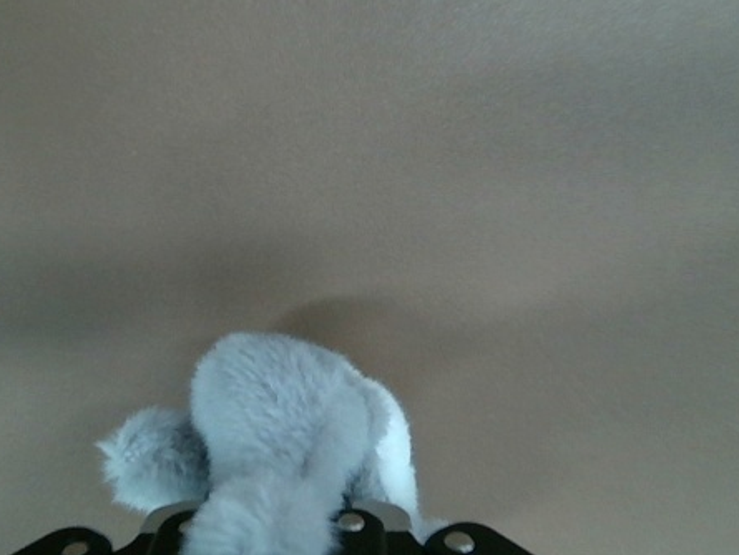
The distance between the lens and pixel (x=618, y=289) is 195 mm.
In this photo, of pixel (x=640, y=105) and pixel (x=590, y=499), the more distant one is pixel (x=590, y=499).
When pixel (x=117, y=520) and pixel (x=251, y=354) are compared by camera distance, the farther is pixel (x=117, y=520).
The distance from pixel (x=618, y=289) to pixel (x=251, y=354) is 111 mm.
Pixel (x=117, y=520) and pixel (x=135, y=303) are 74 mm apart.
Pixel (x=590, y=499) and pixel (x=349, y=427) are 110 mm apart.
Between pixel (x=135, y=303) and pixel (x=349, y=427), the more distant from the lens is pixel (x=135, y=303).
